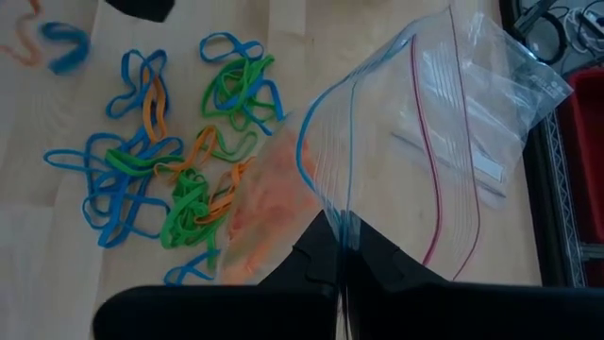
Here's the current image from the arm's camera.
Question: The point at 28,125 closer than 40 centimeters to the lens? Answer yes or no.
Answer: yes

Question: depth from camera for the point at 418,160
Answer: roughly 35.8 centimeters

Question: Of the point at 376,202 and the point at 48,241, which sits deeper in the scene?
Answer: the point at 376,202

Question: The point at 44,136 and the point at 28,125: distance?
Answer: roughly 1.6 centimeters

